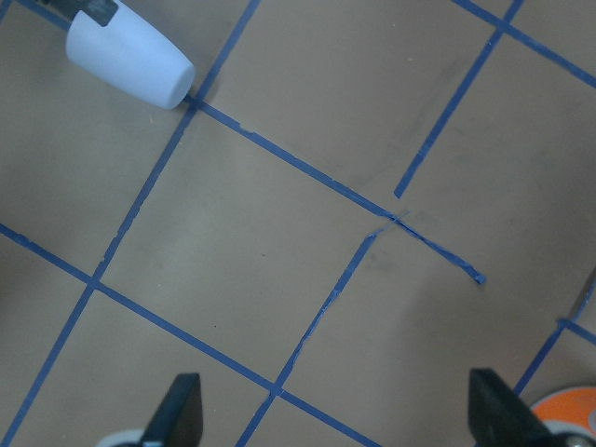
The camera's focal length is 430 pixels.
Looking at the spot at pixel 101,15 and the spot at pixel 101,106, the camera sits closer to the spot at pixel 101,15.
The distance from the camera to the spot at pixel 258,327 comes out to 500 millimetres.
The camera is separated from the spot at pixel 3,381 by 517 millimetres.
